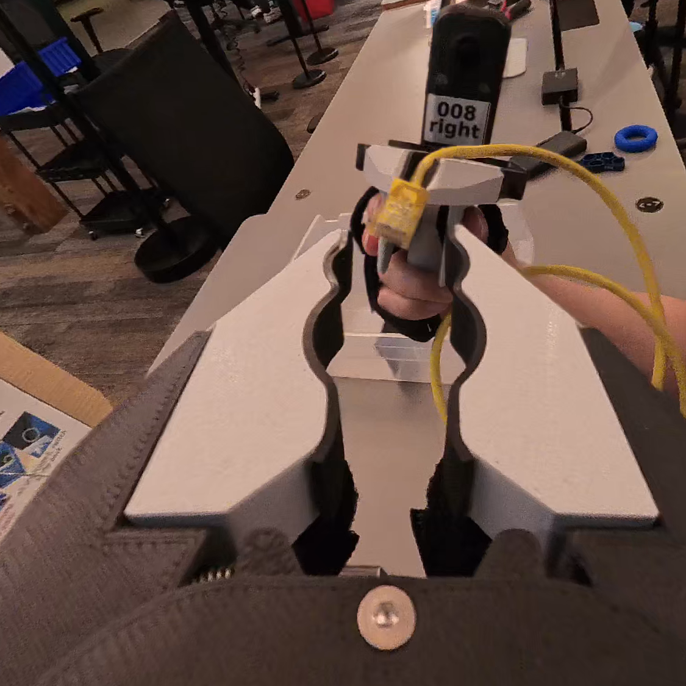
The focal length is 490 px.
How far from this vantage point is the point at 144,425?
3.26 inches

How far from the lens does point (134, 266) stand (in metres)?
2.399

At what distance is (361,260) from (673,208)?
43.6 cm

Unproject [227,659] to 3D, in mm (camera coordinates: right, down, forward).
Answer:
(-10, 29, 54)

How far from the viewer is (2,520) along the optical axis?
16.85 inches

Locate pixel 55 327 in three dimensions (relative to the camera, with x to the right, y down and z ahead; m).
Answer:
(-1.200, -0.103, 2.281)

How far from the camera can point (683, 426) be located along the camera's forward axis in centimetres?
7.2

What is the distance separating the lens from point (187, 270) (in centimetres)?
219.5

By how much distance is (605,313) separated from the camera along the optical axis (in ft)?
1.257

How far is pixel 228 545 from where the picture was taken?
0.232 feet

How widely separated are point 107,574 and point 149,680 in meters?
0.016

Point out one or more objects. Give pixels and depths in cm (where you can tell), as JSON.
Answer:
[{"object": "yellow plug", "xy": [397, 213], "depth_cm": 14.9}, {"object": "long grey table", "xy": [609, 46], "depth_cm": 98.4}, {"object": "blue ring", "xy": [635, 137]}, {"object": "black adapter", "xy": [560, 85], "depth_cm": 89.7}]

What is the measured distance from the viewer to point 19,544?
7.0 centimetres
